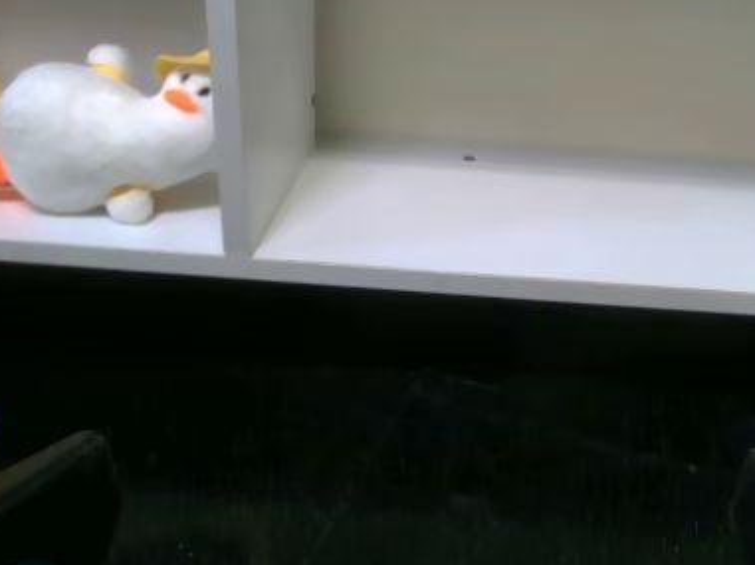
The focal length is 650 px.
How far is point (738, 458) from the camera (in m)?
0.326
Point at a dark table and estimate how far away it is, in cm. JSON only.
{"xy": [490, 423], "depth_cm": 34.1}
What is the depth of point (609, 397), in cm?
36.2
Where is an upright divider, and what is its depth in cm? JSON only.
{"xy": [256, 66], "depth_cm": 30.5}
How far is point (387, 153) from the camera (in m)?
0.453
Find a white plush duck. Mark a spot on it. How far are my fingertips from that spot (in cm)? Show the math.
Where the fingertips would meet: at (428, 449), depth ≈ 9.9 cm
White plush duck: at (94, 135), depth ≈ 30.6 cm
Forward = object depth - fingertip depth = 30.6 - 9.9 = 20.7 cm
Right of the fingertips ≈ -15.8 cm
Down from the fingertips ≈ -8.5 cm
Straight-line distance = sqrt(forward^2 + right^2 + down^2) = sqrt(20.7^2 + (-15.8)^2 + (-8.5)^2) = 27.4 cm
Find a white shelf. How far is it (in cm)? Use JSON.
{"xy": [668, 244], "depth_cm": 35.6}
